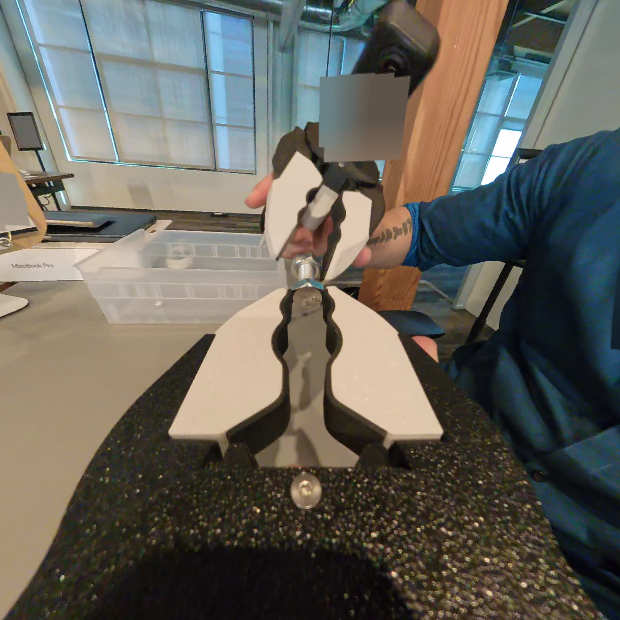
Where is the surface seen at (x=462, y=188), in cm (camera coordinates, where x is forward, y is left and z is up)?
(466.6, -273.1, 218.6)

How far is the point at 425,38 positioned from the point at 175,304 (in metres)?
0.404

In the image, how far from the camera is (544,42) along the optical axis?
11.556ft

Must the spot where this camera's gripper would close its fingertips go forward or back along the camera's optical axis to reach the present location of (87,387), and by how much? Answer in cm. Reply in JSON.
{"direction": "forward", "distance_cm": 16.1}

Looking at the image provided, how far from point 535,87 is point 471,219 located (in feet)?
19.063

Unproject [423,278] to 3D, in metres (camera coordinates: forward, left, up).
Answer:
(2.940, -1.283, 0.356)

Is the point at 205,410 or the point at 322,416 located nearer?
the point at 205,410

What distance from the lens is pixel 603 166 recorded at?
0.287 m

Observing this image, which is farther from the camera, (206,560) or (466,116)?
(466,116)

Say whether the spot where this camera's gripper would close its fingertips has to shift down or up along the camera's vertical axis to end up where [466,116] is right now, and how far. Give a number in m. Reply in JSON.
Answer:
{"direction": "up", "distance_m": 0.558}

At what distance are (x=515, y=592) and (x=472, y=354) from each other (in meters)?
0.547

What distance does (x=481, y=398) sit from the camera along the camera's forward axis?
37.9 centimetres

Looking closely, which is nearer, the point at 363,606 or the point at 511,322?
the point at 363,606

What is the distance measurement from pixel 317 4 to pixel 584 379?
4733mm

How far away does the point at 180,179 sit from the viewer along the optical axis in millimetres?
4571

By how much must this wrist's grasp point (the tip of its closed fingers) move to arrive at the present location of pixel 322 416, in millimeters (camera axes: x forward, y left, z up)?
(152, -15, -131)

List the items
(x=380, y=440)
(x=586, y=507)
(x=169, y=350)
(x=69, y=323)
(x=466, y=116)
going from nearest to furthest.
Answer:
(x=380, y=440) < (x=586, y=507) < (x=169, y=350) < (x=69, y=323) < (x=466, y=116)

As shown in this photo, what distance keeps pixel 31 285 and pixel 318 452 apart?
629 mm

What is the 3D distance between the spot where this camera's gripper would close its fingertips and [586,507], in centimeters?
35.0

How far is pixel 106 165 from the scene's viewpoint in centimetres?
429.7

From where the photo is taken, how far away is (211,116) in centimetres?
426.3

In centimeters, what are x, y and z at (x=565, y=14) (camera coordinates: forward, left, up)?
(326.9, -321.6, 371.1)

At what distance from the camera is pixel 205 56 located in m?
3.891

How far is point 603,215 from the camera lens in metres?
0.277

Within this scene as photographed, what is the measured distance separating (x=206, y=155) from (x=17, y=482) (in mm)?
5396

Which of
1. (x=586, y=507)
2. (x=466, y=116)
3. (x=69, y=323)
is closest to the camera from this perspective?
(x=586, y=507)

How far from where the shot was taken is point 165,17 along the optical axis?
3628 mm
